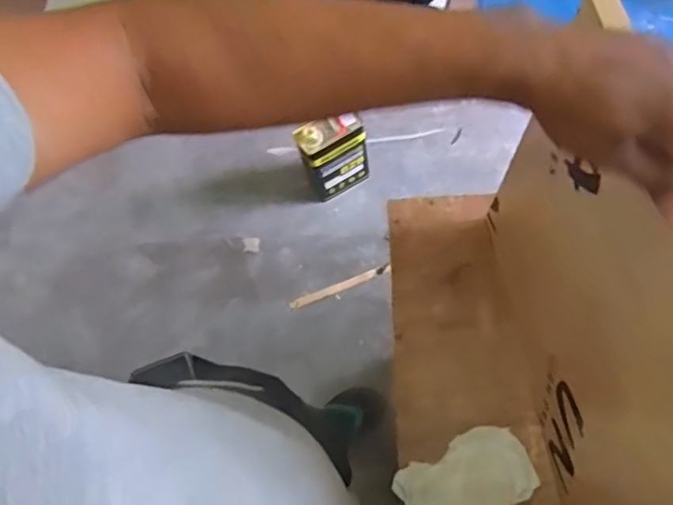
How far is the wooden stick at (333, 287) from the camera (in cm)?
157.7
